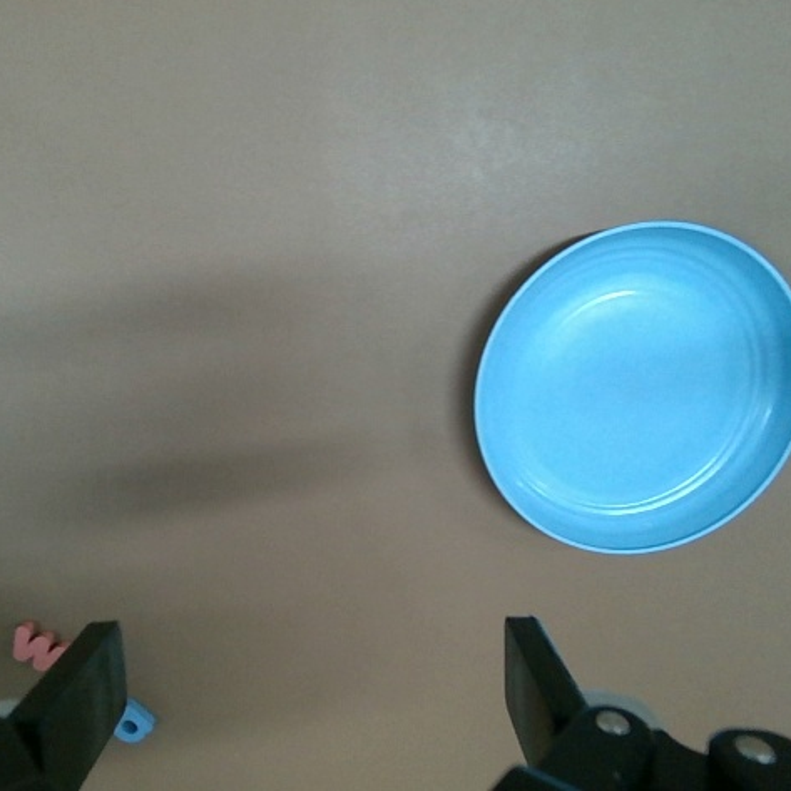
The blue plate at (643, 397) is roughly 196 mm across.
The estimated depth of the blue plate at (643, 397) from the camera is 391 mm.
